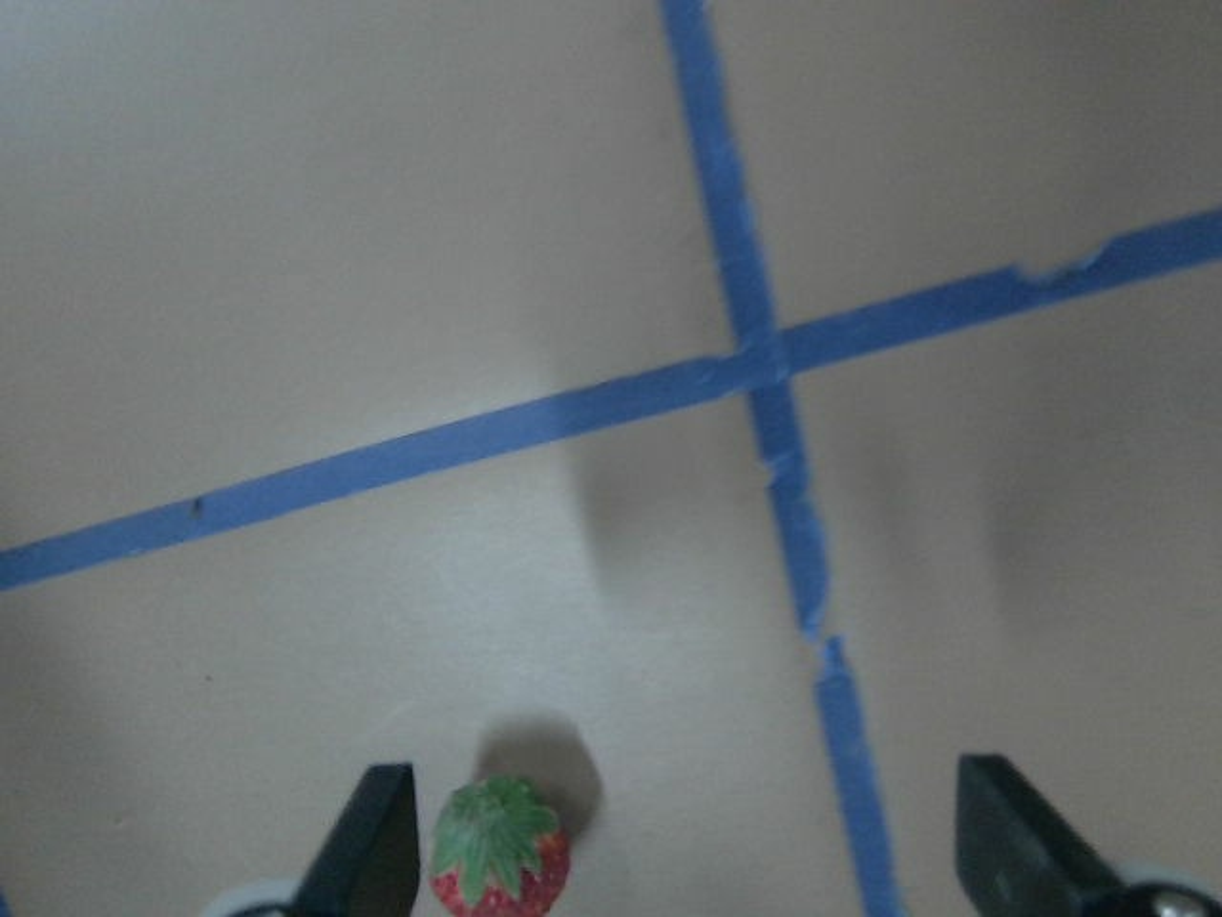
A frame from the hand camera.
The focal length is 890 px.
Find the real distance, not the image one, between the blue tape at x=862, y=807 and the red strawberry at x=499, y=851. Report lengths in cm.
8.3 cm
